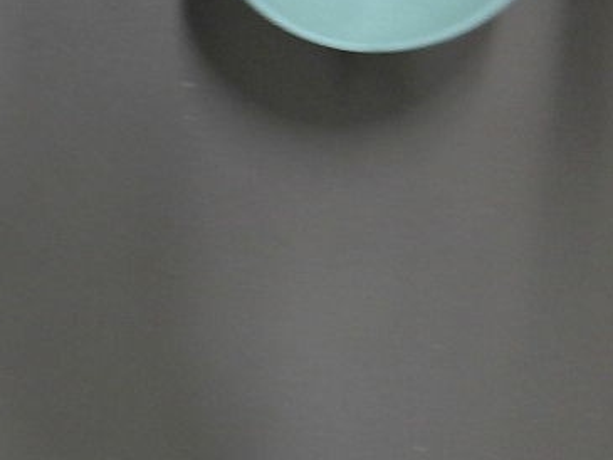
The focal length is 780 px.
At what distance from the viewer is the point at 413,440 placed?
34.4cm

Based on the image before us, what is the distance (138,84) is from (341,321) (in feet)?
0.439

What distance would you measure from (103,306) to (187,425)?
63 millimetres

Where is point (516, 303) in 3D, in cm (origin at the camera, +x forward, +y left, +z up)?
(34.4, -8.8, -3.1)

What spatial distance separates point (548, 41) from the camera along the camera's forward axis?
0.340 metres

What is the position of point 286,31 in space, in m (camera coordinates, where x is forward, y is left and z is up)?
(0.331, 0.009, 0.086)

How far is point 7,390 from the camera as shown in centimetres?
32.8

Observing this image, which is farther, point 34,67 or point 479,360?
point 479,360

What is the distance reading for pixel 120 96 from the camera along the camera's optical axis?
32.5cm

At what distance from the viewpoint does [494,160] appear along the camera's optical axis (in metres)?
0.340

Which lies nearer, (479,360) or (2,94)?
(2,94)

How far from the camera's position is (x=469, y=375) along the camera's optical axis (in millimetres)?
344

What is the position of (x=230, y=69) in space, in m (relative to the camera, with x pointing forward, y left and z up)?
(0.328, 0.032, 0.069)

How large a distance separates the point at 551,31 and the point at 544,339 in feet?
0.430

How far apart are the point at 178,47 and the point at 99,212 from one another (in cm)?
7.9

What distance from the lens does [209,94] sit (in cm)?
32.8

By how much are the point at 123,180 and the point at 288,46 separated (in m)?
0.091

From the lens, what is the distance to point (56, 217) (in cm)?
32.5

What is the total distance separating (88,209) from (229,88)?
8.0 cm

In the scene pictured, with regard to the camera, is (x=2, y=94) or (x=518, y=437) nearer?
(x=2, y=94)

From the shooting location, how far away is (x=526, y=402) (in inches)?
13.66
